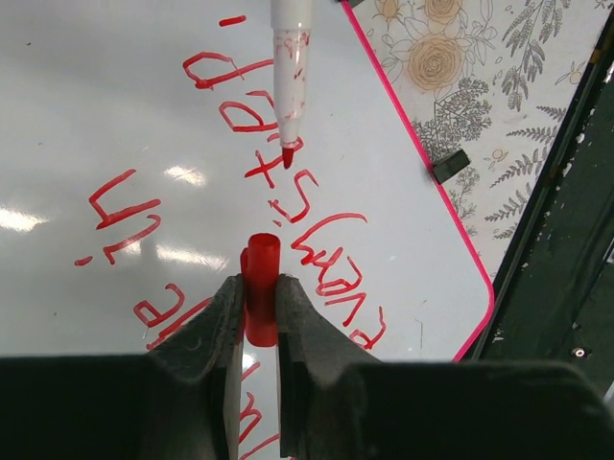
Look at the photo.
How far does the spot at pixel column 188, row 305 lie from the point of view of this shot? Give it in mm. roughly 221 mm
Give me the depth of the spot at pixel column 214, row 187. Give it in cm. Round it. roughly 23 cm
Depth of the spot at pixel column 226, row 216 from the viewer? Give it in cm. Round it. roughly 23 cm
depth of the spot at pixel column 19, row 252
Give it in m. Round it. roughly 0.18 m
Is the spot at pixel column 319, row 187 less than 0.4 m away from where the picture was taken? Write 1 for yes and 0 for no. 1
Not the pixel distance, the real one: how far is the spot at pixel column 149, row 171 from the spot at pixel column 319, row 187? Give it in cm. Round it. roughly 11 cm
